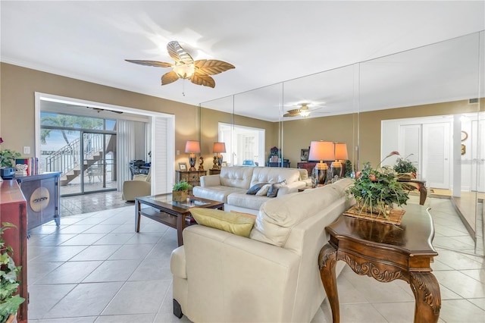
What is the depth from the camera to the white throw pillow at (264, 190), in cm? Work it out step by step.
Edges: (255, 195), (271, 184)
Real size across the view ≈ 34.2 cm
Size in pixels = √((271 - 255)² + (195 - 184)²) = 19 px
Focal length ≈ 210 px
Depth = focal length × real size / size in pixels = 210 × 34.2 / 19 = 378.0 cm
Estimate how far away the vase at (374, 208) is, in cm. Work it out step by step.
Edges: (355, 205), (392, 209)
Real size across the view ≈ 27.5 cm
Size in pixels = √((392 - 355)² + (209 - 205)²) = 37 px
Depth = focal length × real size / size in pixels = 210 × 27.5 / 37 = 156.1 cm
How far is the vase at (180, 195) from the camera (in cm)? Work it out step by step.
Edges: (172, 195), (188, 195)
Real size across the view ≈ 22.5 cm
Size in pixels = 188 - 172 = 16 px
Depth = focal length × real size / size in pixels = 210 × 22.5 / 16 = 295.3 cm
